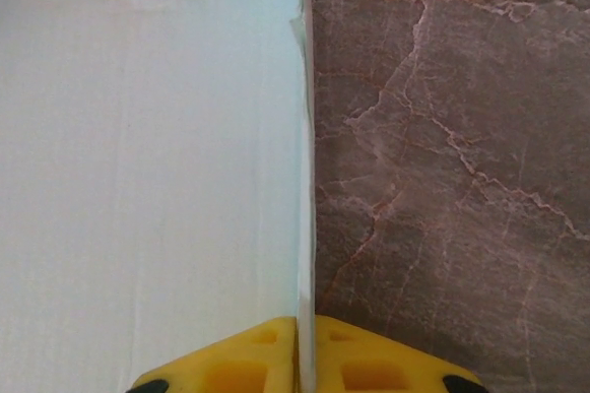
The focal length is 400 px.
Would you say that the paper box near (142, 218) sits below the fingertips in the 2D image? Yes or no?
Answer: No
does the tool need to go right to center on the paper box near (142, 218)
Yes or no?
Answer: No
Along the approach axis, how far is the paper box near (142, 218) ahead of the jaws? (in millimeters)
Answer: About 24 millimeters
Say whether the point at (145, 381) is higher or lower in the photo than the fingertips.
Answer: Lower
